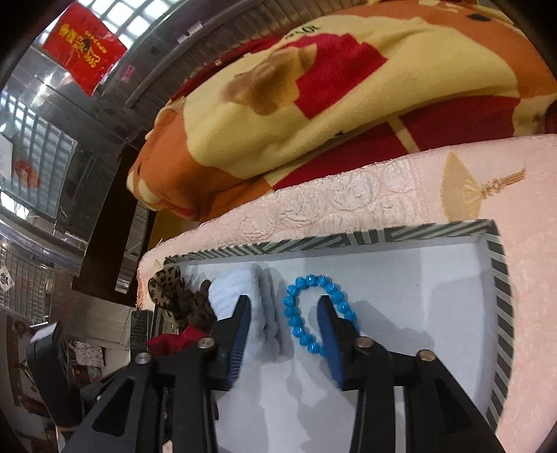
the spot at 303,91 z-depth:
13.7 cm.
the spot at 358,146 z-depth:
16.6 cm.
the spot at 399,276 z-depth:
13.9 cm.
